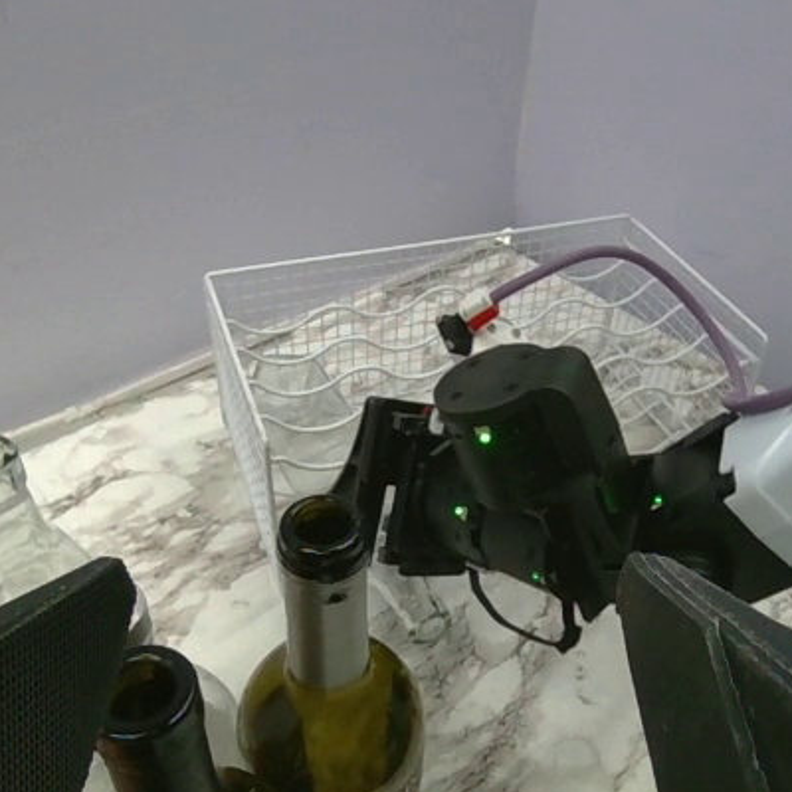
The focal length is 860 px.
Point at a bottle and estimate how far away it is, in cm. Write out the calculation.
Location: (329, 703)
Edge pixels: (240, 712), (422, 712)
Apparent size = 422 - 240 = 182 px
Physical size: about 7.0 cm
Depth = focal length * physical size / apparent size = 860 * 7.0 / 182 = 33.1 cm
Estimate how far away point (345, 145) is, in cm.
81.6
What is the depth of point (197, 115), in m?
0.696
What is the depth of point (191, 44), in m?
0.660
